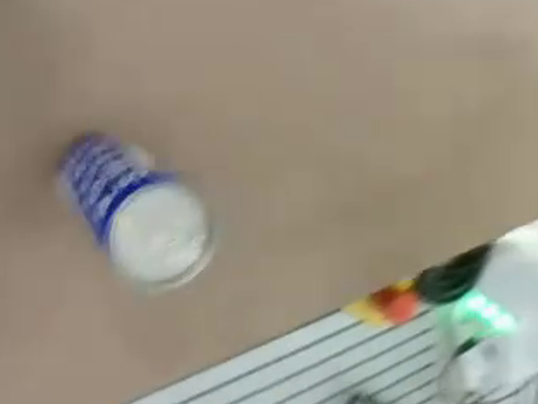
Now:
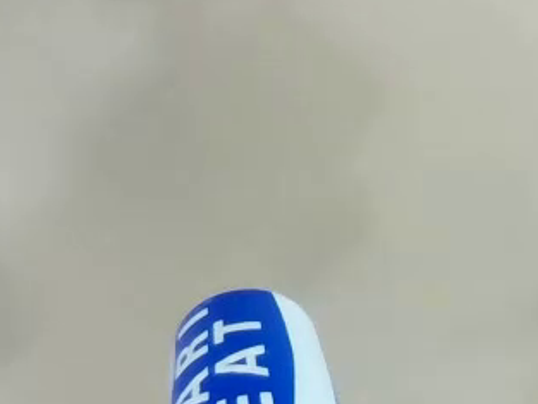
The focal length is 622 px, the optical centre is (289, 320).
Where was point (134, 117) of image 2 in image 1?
[27, 99]
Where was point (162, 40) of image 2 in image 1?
[45, 38]
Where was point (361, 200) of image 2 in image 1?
[198, 144]
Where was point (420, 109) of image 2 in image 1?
[236, 71]
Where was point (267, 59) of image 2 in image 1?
[122, 46]
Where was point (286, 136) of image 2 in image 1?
[139, 102]
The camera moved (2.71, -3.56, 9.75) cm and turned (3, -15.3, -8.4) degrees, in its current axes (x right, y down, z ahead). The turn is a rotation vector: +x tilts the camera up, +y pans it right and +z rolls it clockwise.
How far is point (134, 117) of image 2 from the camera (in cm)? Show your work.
Match in image 1: (27, 99)
Lens distortion: too large to triangulate
Depth ≈ 26.4 cm
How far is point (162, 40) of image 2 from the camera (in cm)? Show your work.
Match in image 1: (45, 38)
Lens distortion: too large to triangulate
Depth ≈ 25.0 cm
